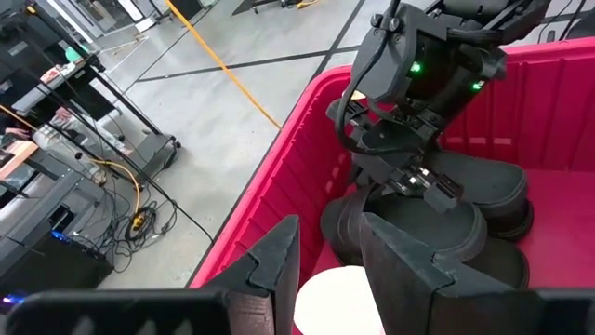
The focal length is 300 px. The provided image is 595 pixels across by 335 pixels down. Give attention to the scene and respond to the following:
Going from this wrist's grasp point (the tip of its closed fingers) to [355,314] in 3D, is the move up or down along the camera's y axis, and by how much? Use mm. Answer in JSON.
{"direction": "down", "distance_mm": 151}

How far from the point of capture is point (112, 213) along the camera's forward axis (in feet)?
7.686

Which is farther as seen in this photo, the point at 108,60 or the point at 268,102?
the point at 108,60

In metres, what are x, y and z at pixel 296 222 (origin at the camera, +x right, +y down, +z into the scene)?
(-0.001, 0.016, 0.095)

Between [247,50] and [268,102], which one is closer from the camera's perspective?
[268,102]

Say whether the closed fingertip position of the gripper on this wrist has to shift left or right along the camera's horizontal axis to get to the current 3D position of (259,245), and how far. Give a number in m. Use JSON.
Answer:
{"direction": "left", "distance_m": 0.021}

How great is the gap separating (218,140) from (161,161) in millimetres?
541

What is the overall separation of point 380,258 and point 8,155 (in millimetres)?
2487

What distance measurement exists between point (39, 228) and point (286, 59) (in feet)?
7.518

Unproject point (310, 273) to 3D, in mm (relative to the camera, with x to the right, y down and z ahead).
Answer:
(16, 167, 491)

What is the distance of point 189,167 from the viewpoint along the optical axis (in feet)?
7.931

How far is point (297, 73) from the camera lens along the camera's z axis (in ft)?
8.543

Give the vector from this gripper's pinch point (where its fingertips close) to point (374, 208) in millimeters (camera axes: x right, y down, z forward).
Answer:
(91, 33, 300)

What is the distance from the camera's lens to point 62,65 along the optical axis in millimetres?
1954

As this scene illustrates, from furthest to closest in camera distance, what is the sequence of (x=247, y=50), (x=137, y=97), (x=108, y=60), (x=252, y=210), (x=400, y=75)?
1. (x=108, y=60)
2. (x=137, y=97)
3. (x=247, y=50)
4. (x=252, y=210)
5. (x=400, y=75)

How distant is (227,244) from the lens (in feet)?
1.150

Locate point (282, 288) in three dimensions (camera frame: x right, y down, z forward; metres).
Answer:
(-0.004, 0.028, 0.073)

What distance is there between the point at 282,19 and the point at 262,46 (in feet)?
1.676

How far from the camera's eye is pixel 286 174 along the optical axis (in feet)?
1.386

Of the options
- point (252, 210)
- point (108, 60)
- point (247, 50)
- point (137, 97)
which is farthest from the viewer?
point (108, 60)

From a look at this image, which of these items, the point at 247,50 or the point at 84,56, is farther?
the point at 247,50

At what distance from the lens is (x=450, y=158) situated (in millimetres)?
443

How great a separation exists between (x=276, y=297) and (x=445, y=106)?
28.0 centimetres

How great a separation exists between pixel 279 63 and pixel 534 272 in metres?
2.786

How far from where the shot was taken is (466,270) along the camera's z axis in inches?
2.58

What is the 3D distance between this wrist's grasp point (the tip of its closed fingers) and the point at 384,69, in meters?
0.178

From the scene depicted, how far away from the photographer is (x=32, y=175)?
2206 mm
